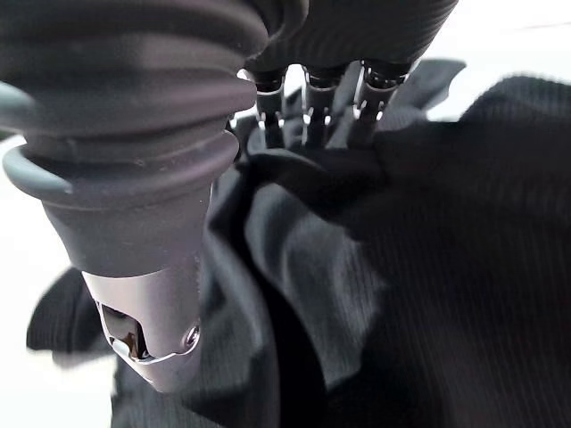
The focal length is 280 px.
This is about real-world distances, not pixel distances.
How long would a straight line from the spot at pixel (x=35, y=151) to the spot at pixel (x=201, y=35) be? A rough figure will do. 4 cm
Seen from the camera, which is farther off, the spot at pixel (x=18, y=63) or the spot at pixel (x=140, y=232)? the spot at pixel (x=140, y=232)
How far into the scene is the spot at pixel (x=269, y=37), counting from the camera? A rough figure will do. 6 cm
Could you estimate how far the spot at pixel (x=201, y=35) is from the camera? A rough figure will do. 5 cm
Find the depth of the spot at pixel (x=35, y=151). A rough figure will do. 5 cm
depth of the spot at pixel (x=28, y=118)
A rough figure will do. 5 cm
